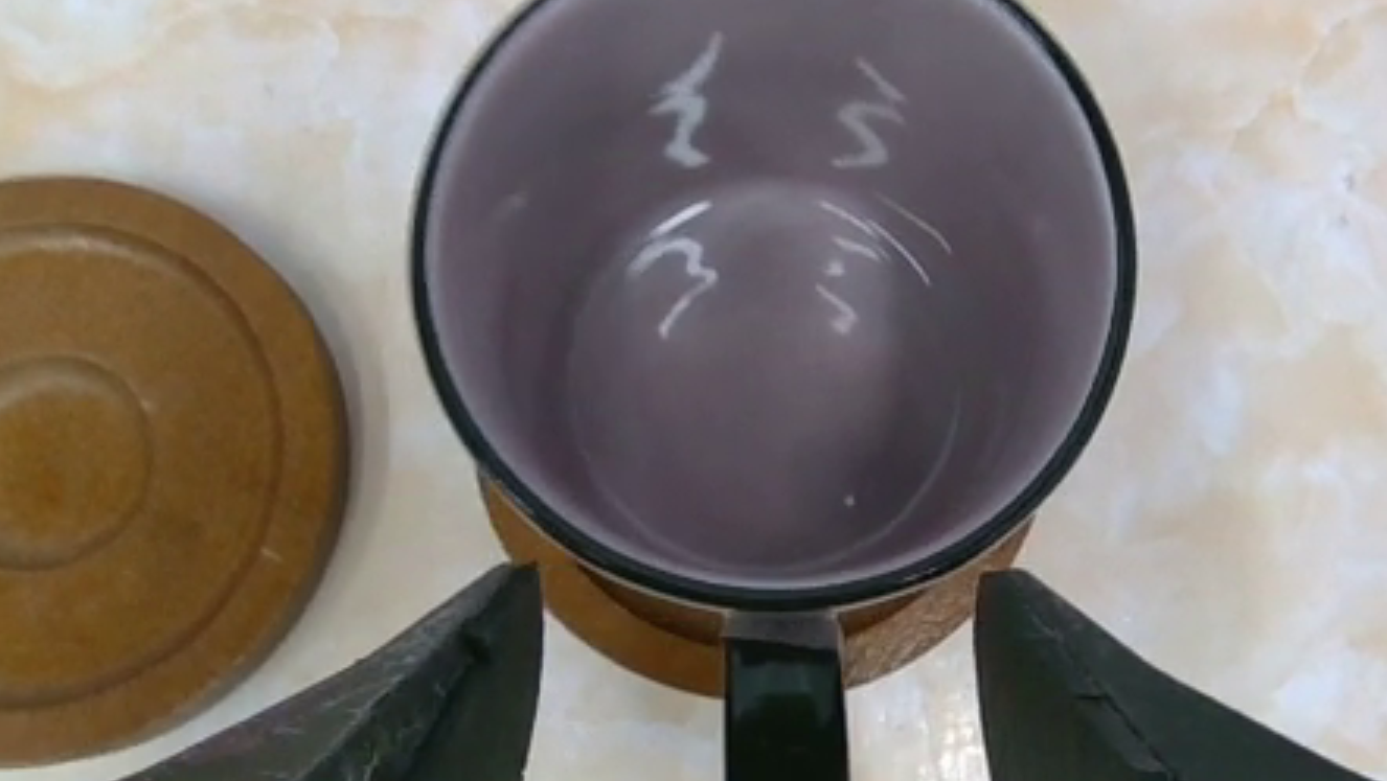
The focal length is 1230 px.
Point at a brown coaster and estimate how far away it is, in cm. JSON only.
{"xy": [70, 465], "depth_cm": 22.6}
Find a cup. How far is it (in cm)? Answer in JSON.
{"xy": [773, 214], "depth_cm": 19.7}
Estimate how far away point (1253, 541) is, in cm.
24.3
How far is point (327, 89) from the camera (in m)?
0.249
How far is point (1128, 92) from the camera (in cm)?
26.0
